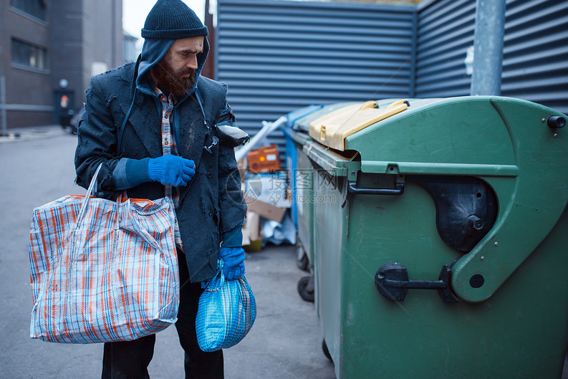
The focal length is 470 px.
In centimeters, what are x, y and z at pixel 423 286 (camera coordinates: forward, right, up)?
(204, 61, -42)

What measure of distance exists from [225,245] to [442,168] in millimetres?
996

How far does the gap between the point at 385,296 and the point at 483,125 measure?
0.84m

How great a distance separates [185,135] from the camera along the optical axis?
193 centimetres

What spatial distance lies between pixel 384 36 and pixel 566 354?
424 cm

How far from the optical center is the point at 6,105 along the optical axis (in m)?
19.5

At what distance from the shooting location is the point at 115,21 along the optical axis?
1286 inches

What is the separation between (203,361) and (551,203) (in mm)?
1659

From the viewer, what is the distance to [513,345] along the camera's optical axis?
6.89ft

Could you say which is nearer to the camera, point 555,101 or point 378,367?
point 378,367

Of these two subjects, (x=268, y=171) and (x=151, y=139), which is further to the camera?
(x=268, y=171)

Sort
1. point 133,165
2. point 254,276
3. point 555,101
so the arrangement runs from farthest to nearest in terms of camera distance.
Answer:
point 254,276 → point 555,101 → point 133,165

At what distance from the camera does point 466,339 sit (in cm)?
210

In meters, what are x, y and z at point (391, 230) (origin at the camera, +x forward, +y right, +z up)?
(2.07, 0.48, -0.18)

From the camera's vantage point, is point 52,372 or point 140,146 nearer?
point 140,146

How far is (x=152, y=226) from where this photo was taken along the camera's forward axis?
1.79m

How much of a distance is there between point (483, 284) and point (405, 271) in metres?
0.33

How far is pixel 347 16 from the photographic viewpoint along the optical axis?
19.4 ft

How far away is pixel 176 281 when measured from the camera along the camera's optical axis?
1.80 meters

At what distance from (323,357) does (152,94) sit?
79.0 inches

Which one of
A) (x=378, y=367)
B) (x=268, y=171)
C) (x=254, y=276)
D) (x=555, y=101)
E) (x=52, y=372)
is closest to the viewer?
(x=378, y=367)

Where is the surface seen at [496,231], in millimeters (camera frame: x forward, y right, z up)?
(1986, 904, -176)

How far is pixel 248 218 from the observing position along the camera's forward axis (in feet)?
17.1
